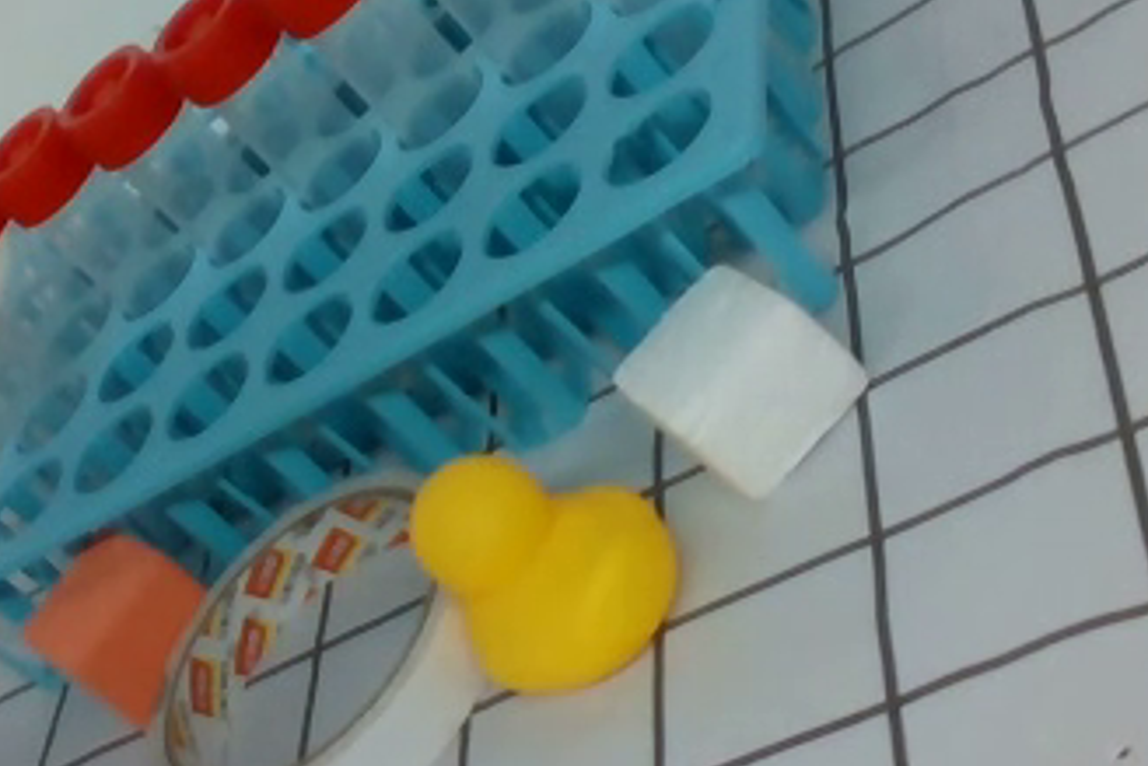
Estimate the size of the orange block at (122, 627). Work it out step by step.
Real size ≈ 3.4 cm
Opposite edges: (80, 683), (173, 560)
Size in the image = sqrt((173 - 80)^2 + (683 - 560)^2) = 154 px
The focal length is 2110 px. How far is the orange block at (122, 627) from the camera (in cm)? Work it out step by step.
Distance = focal length * real size / size in the image = 2110 * 3.4 / 154 = 46.6 cm
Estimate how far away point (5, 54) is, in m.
0.675
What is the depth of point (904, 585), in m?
0.361
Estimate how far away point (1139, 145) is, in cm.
39.4
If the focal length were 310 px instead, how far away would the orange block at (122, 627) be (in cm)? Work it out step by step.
Distance = focal length * real size / size in the image = 310 * 3.4 / 154 = 6.8 cm
